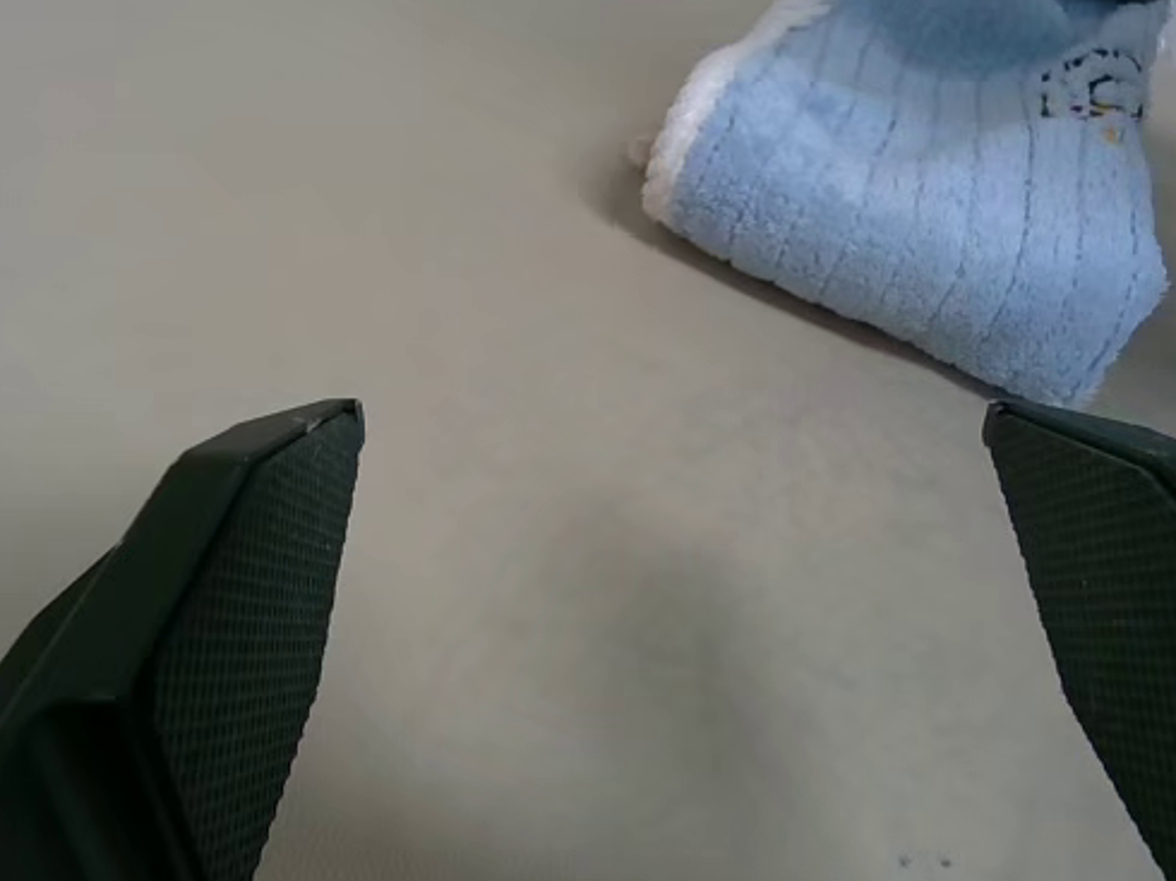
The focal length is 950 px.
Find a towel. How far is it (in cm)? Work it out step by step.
Position in the image: (937, 181)
Opposite edges: (739, 38), (1154, 228)
Span in the image = √((1154 − 739)² + (228 − 38)²) = 456 px
True span ≈ 10.5 cm
Depth = focal length × true span ÷ span in the image = 950 × 10.5 ÷ 456 = 21.9 cm
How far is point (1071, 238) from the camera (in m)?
0.207
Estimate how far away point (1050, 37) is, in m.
0.268
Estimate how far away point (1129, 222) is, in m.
0.212
